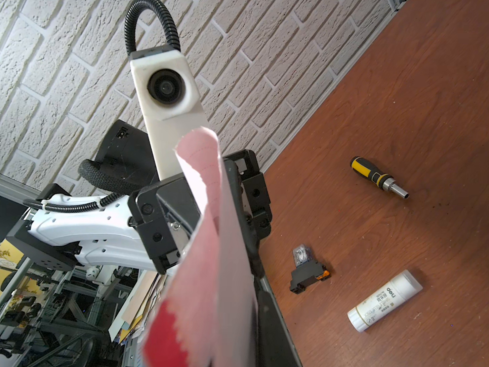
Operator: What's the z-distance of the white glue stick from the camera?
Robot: 28.2 cm
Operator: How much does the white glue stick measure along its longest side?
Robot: 9.7 cm
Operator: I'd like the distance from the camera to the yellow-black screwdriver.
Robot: 40.4 cm
